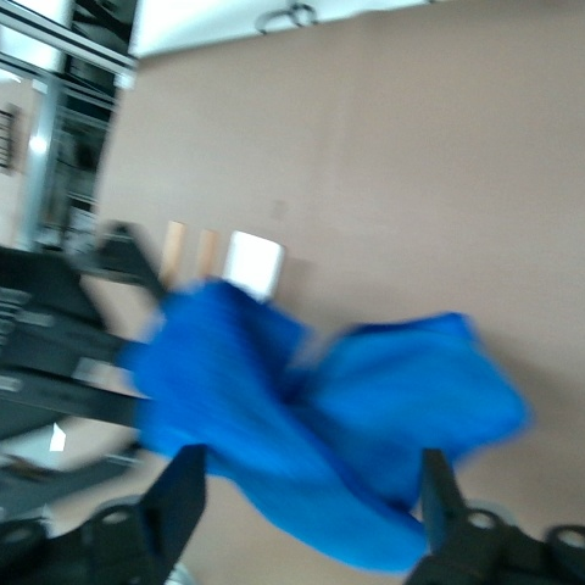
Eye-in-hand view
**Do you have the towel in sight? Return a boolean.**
true

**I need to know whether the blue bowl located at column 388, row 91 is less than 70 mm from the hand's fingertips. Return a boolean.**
No blue bowl in view, so I can't say.

